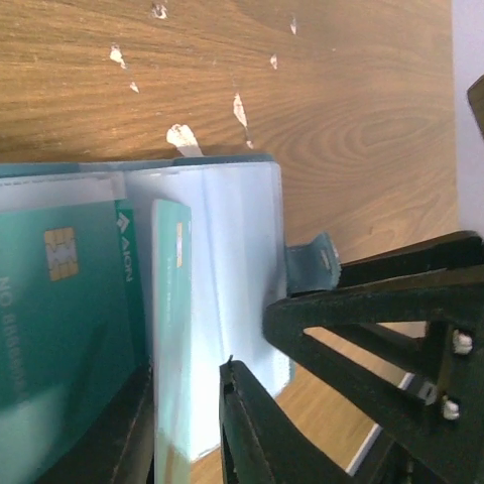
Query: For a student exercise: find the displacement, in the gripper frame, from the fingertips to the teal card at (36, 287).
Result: Left: 0.037 metres, up: 0.022 metres, forward: 0.010 metres
